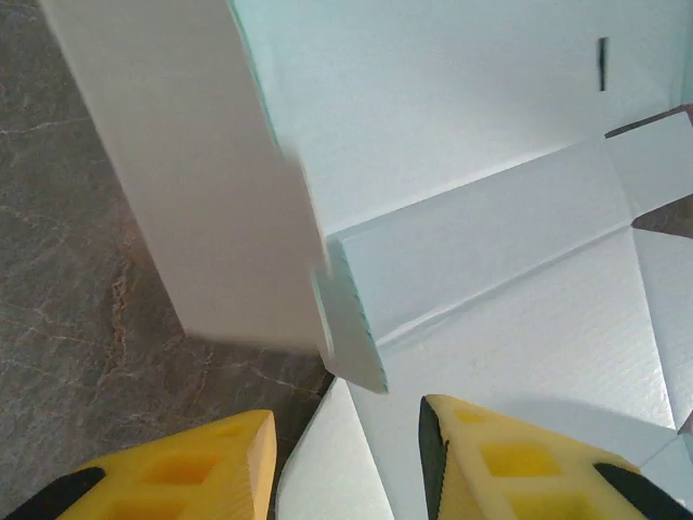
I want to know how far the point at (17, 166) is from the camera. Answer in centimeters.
Close to 10.9 centimeters.
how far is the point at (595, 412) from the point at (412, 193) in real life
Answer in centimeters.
I get 12.3 centimeters.
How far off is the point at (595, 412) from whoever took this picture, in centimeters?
Looks like 17.8 centimeters.
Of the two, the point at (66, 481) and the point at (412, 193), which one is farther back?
I think the point at (412, 193).
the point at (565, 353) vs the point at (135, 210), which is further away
Farther: the point at (565, 353)
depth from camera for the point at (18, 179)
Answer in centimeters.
Somewhere near 10.9 centimeters.
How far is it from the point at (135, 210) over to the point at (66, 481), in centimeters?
Approximately 7.4 centimeters.
